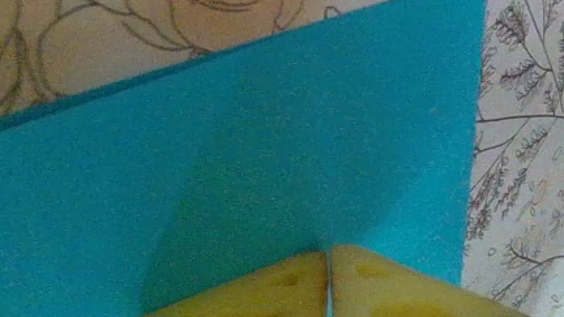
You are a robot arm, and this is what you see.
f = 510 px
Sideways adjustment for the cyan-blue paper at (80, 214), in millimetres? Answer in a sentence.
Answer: The sideways correction needed to align the end effector with the cyan-blue paper at (80, 214) is 29 millimetres to the left.
